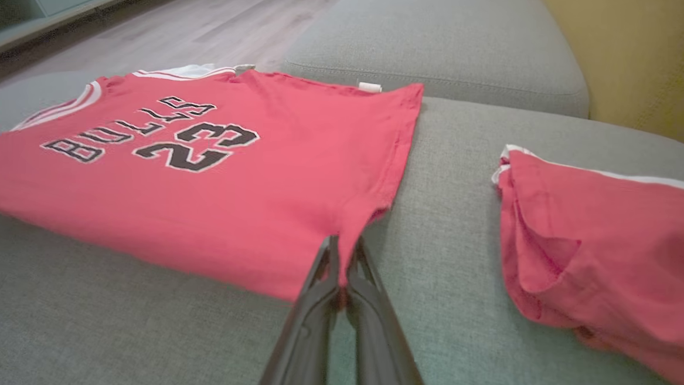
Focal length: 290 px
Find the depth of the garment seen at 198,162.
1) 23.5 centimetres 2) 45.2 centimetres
1)
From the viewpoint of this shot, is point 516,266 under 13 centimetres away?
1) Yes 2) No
2)
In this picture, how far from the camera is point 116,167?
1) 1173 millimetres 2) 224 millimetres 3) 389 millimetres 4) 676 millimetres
2)
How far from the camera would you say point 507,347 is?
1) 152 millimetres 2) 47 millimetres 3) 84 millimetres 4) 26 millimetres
1)
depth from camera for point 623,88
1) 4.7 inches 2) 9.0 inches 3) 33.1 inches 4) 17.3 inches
4)
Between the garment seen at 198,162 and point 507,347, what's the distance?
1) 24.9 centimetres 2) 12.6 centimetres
1)
